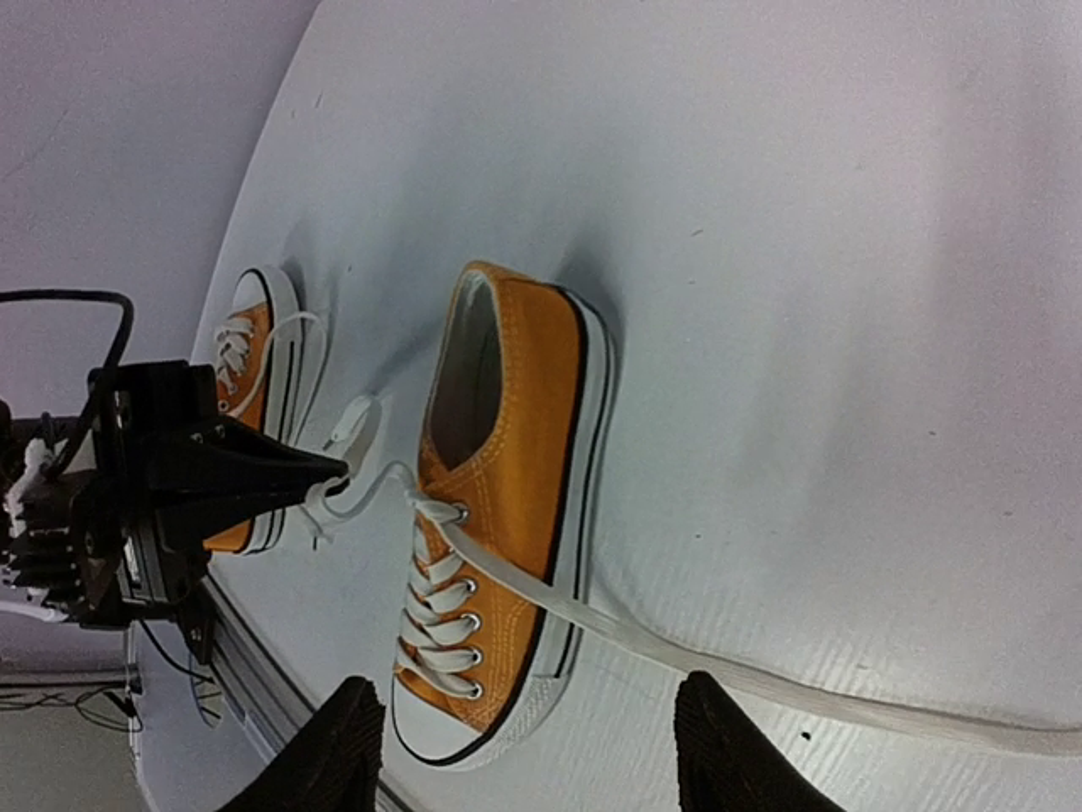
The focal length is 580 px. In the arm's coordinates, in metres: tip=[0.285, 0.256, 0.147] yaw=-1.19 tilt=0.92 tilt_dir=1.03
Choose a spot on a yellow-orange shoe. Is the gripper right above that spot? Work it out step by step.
Yellow-orange shoe: pixel (513, 430)
Going straight down, the gripper lands at: (767, 601)
Offset right in the image: about -0.085 m
Offset up in the image: about 0.072 m
Image right, in the arm's axes = (cos(yaw), sin(yaw)) = (cos(-1.19), sin(-1.19)) = (0.372, -0.928)
Image up, in the arm's axes = (-sin(yaw), cos(yaw)) = (0.928, 0.372)
Move = offset right * image right + offset up * image up = -0.085 * (0.372, -0.928) + 0.072 * (0.928, 0.372) = (0.035, 0.106) m
New position = tip + move = (0.285, 0.256) + (0.035, 0.106) = (0.320, 0.362) m
Length of the move = sqrt(0.035^2 + 0.106^2) = 0.112 m
Lined up (within 0.02 m)? 0.112 >= 0.02, so no
